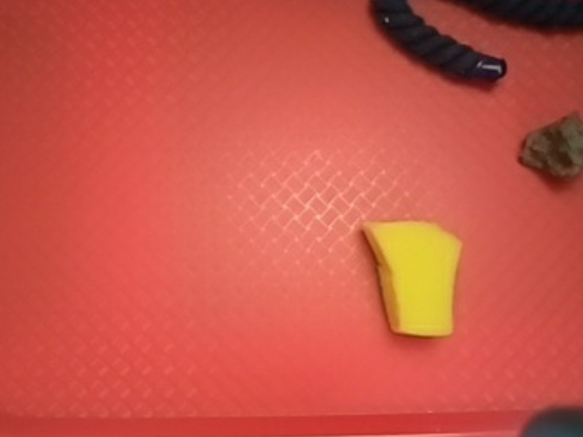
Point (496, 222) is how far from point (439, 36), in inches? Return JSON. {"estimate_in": 4.0}
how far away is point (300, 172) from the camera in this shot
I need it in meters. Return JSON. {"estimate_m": 0.307}
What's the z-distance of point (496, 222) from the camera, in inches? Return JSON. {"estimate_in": 11.8}
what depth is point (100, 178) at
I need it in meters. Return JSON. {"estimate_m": 0.308}
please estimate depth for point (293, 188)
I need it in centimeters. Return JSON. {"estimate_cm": 30.6}
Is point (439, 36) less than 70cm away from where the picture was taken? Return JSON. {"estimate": true}
